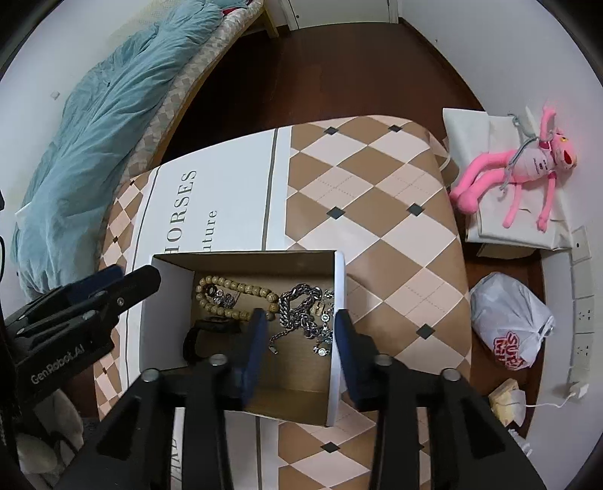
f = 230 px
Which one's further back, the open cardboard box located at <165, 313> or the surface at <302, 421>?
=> the open cardboard box located at <165, 313>
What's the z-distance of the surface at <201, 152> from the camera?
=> approximately 31cm
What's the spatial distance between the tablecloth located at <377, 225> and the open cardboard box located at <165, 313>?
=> approximately 23cm
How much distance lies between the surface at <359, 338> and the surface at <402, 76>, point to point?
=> approximately 130cm
